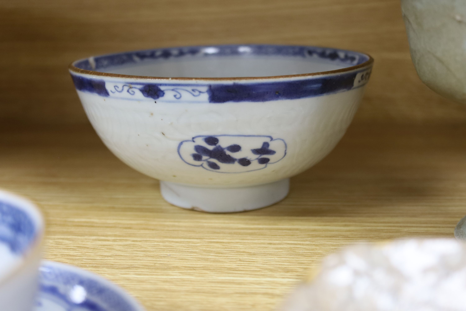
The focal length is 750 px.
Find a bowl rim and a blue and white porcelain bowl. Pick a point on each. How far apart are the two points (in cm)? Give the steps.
Bowl rim: pixel (224, 79), depth ~ 34.7 cm
Blue and white porcelain bowl: pixel (223, 115), depth ~ 35.2 cm
Difference in the image plane ~ 1.6 cm
Depth difference = 35.2 - 34.7 = 0.5 cm
Distance = sqrt(difference in the image plane**2 + depth difference**2) = sqrt(1.6**2 + 0.5**2) = 1.7 cm
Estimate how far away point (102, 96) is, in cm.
36.6
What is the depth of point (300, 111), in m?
0.359
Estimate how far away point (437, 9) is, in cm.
32.2
